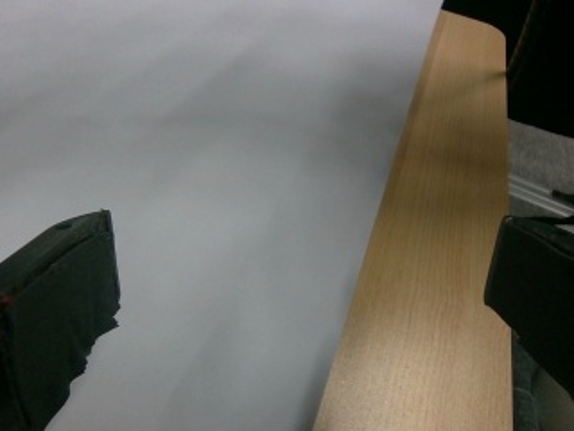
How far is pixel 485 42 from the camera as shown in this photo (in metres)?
0.39

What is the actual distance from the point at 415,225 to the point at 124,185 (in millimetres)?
150

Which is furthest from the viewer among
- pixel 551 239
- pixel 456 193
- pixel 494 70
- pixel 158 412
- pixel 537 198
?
pixel 537 198

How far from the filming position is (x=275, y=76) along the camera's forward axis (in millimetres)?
247

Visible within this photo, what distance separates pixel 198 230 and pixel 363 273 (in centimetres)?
8.1

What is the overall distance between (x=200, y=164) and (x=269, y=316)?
8.3 cm

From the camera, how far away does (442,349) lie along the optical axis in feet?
0.56

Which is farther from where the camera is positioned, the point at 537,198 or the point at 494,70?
the point at 537,198

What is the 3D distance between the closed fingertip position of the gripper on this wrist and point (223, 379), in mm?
53

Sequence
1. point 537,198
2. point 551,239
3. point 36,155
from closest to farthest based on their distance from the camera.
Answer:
1. point 551,239
2. point 36,155
3. point 537,198

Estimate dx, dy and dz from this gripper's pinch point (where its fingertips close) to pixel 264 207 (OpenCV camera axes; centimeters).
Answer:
(-1.4, -1.1, 6.2)

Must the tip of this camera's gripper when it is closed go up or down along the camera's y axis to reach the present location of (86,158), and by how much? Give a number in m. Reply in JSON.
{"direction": "up", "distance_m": 0.034}

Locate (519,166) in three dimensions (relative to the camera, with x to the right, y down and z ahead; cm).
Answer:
(72.7, -15.5, 125.8)

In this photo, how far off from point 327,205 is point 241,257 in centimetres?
5.1

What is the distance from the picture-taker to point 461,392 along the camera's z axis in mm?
158

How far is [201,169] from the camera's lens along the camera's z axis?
18.3 centimetres

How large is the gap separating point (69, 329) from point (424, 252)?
0.18 m

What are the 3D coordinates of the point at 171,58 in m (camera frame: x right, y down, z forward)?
(-0.072, -0.098, 0.238)

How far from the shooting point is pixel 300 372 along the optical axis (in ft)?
0.44

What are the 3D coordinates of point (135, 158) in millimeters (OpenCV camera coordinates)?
(-71, -27, 179)

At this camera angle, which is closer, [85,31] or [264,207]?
[264,207]

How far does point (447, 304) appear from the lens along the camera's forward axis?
0.610ft

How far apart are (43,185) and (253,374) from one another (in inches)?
4.62

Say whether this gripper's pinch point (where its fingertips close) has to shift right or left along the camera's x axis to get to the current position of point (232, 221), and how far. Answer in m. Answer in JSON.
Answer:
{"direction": "left", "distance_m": 0.027}

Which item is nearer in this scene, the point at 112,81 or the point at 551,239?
the point at 551,239

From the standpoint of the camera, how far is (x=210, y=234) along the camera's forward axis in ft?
0.53

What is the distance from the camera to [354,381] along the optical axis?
0.502 feet
